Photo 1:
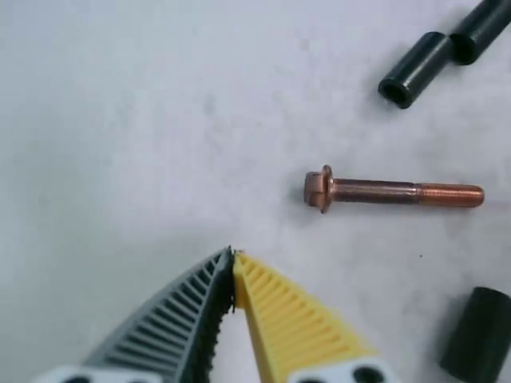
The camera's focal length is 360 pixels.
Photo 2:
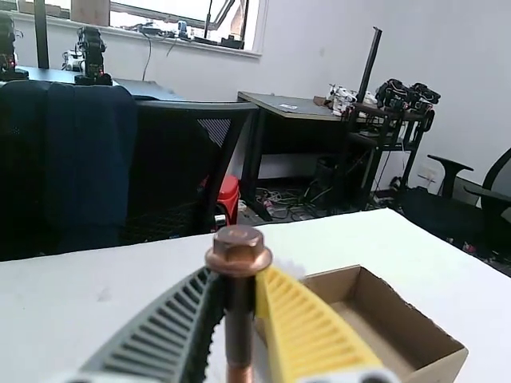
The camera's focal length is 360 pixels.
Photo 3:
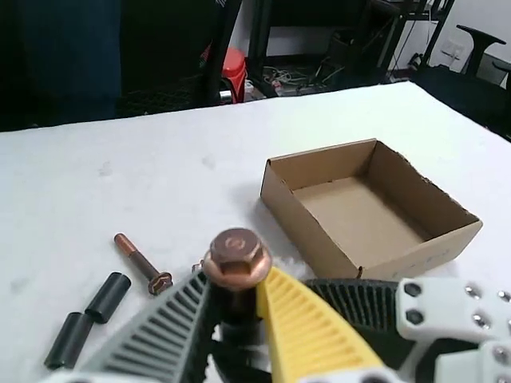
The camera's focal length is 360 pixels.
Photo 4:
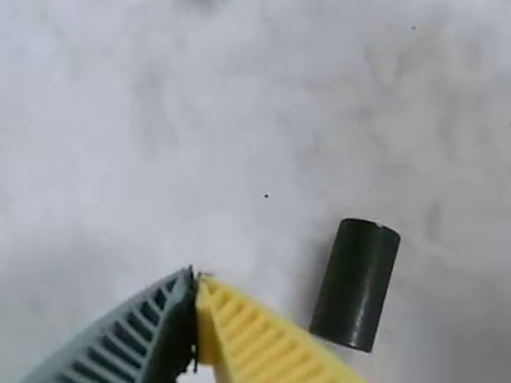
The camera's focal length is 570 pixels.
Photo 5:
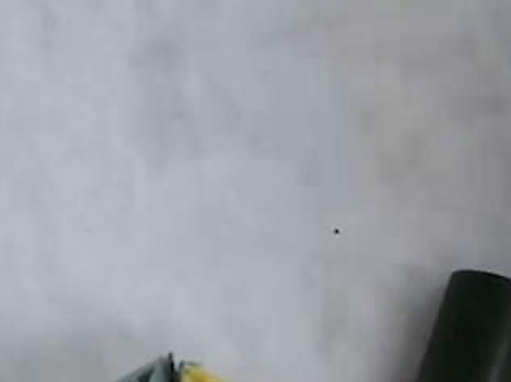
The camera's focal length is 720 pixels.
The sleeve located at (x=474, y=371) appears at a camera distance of 0.128 metres.
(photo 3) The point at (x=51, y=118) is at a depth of 0.452 metres.
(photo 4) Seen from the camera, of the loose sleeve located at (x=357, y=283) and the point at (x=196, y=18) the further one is the point at (x=196, y=18).
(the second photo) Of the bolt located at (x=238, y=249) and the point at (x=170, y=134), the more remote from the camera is the point at (x=170, y=134).
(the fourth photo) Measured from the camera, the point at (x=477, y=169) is 0.179 metres away.
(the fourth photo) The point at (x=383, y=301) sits 0.161 metres from the camera.
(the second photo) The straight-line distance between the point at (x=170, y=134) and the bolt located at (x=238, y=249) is 0.527 metres.
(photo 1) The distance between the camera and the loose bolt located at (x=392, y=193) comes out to 0.149 metres.
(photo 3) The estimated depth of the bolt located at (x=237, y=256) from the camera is 0.100 metres.
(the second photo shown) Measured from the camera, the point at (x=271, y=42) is 2.417 metres away.
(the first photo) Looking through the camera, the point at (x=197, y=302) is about 0.101 metres away.
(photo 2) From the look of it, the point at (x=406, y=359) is 0.378 metres from the camera.
